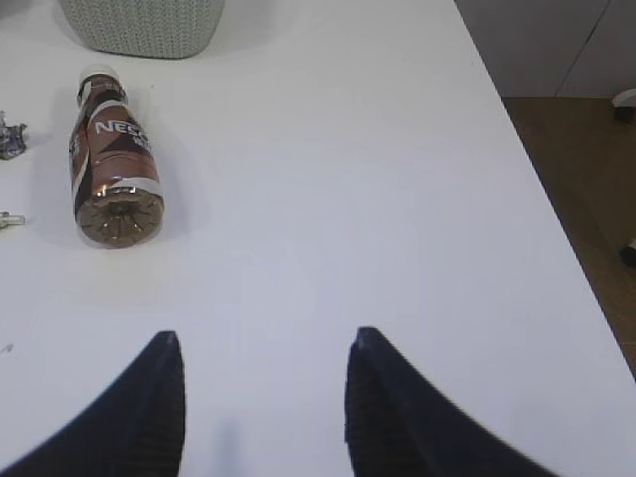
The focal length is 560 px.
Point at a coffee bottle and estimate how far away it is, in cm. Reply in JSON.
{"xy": [117, 189], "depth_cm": 35.8}
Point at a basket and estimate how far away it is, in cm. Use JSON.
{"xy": [149, 14], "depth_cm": 48.6}
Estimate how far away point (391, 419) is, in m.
0.09
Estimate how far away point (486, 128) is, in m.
0.50
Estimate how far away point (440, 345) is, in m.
0.37
